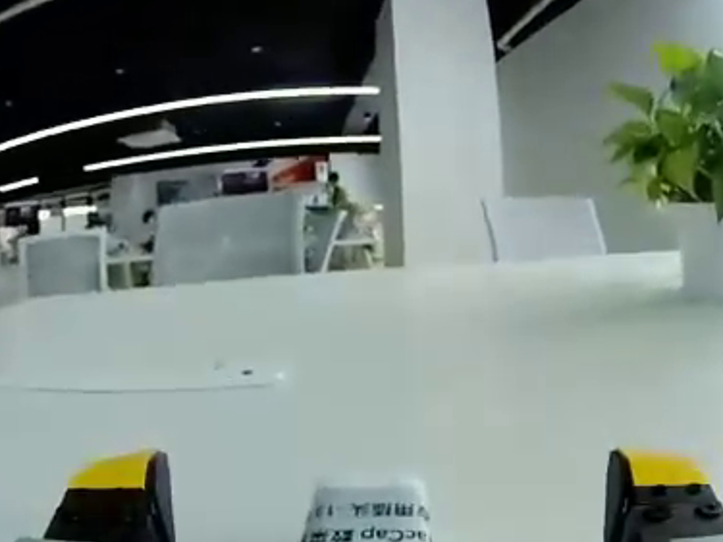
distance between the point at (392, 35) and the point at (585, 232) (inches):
77.4
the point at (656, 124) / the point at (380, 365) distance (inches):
17.0
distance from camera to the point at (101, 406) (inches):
9.4
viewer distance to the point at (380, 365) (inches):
12.3
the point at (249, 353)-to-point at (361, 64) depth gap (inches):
120.8
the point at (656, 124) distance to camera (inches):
14.9
